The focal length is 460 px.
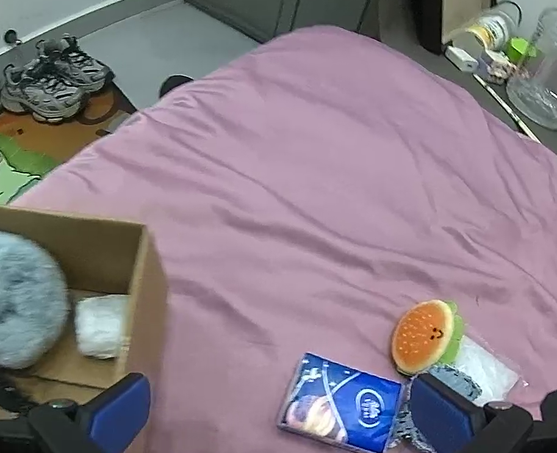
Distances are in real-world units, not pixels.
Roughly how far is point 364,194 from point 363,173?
0.025m

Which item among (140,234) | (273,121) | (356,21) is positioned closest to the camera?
(140,234)

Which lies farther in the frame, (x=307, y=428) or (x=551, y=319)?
(x=551, y=319)

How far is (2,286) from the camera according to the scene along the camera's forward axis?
8.60 inches

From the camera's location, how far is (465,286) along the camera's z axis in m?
0.351

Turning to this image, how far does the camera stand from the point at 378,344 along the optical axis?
1.032 ft

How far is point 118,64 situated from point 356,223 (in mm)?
1045

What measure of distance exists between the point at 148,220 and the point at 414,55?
0.501 meters

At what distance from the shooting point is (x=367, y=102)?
1.532 feet

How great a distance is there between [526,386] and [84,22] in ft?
4.566

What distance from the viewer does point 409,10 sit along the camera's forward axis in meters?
0.639

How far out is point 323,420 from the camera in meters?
0.258

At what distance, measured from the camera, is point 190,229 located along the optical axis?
342 mm

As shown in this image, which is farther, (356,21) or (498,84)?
(356,21)

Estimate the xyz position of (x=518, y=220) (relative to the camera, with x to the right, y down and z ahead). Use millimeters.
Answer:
(240, -10, 410)

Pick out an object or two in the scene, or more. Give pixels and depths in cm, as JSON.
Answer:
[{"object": "blue tissue pack", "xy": [341, 403], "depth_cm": 26.3}]

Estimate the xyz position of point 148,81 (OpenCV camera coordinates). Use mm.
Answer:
(-342, -389, 1132)

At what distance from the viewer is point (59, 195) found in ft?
1.118
